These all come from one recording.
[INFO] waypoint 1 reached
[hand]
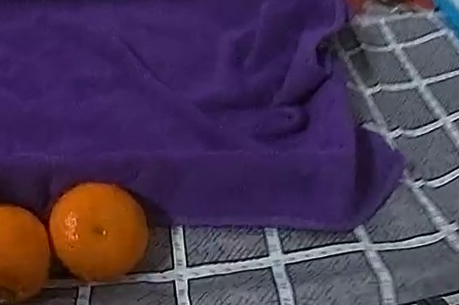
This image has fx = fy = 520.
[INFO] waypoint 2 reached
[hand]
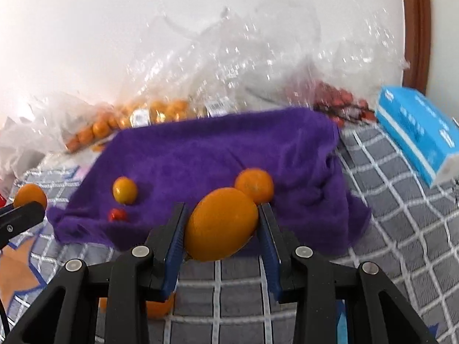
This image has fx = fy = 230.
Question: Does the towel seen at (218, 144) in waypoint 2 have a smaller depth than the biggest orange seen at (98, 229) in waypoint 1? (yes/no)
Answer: No.

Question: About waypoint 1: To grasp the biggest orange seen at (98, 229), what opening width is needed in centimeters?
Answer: Roughly 4 centimeters.

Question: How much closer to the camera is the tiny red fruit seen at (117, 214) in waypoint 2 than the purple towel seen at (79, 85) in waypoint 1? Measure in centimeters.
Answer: 7 centimeters.

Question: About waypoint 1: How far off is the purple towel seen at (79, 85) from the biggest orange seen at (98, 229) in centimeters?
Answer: Roughly 13 centimeters.

